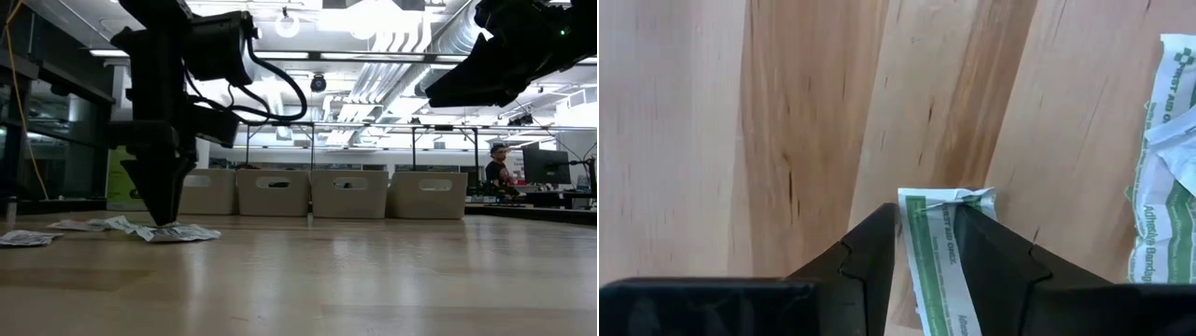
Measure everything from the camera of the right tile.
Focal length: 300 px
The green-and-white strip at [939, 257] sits 1.4 cm from the gripper's fingertips.
